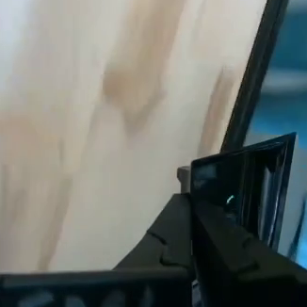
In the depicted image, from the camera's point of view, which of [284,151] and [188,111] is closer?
[284,151]

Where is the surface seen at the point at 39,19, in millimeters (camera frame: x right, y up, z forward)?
(-51, 60, 138)

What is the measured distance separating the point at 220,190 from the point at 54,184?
8.8 cm

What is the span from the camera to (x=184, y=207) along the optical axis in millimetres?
95

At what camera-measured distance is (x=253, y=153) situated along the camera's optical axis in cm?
12.1

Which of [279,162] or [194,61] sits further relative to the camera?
[194,61]

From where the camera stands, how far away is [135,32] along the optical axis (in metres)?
0.163

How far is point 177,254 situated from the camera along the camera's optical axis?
2.56 inches

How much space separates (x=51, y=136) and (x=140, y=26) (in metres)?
0.074

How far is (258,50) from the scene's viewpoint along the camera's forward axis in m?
0.212

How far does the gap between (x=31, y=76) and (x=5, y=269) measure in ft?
0.317

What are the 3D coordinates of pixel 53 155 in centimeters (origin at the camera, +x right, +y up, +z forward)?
(-5.0, -0.1, 15.5)

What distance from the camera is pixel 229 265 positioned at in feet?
0.203

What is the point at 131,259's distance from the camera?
64 millimetres

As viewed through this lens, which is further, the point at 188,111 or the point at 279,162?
the point at 188,111

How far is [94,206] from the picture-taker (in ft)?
0.570

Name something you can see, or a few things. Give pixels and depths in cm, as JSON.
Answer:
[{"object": "glossy black mini plate", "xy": [253, 185], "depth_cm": 12.4}]
